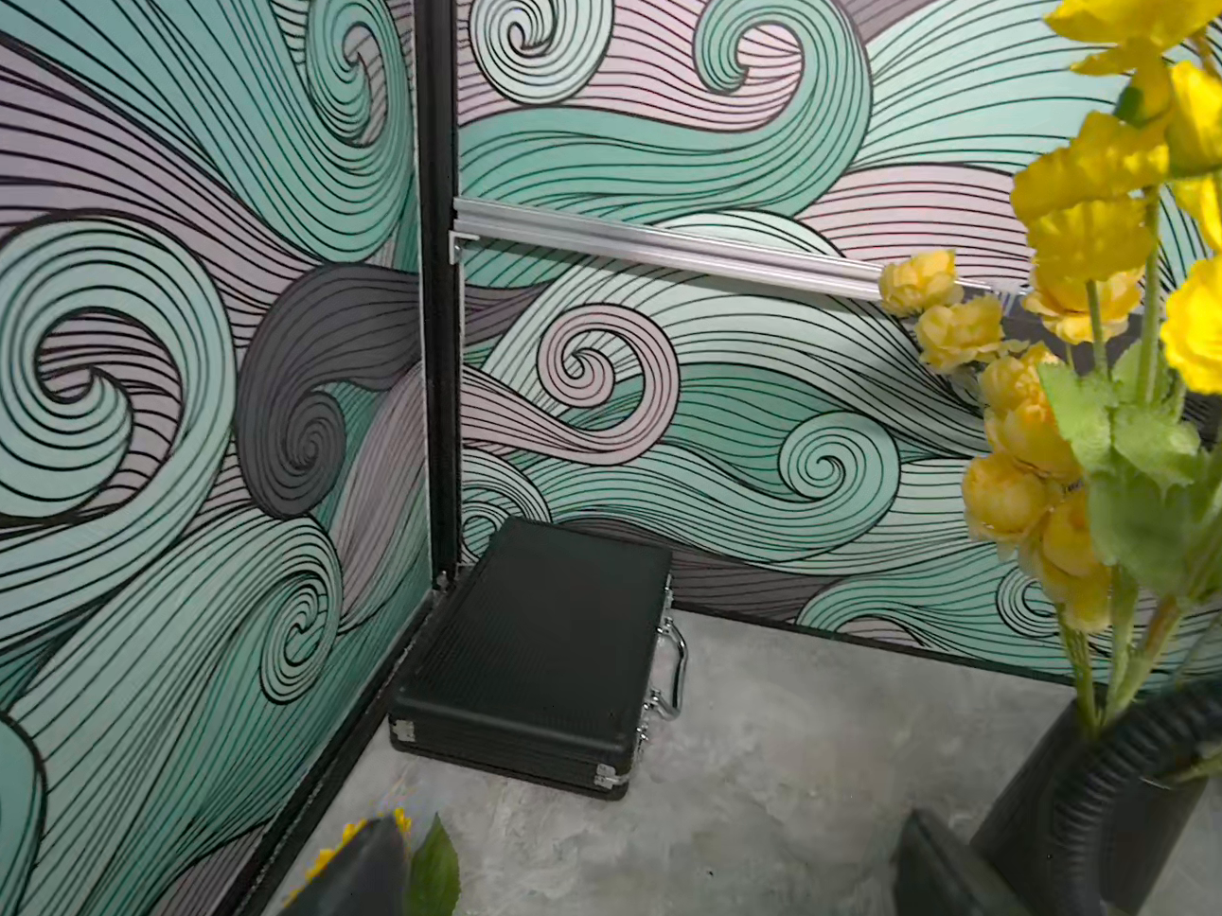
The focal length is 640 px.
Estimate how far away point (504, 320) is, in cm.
70.2
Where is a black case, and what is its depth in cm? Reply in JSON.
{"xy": [524, 699], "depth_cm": 53.7}
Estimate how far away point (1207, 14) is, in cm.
16.5
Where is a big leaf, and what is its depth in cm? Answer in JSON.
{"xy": [1080, 396], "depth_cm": 27.9}
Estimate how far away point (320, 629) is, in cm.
55.3
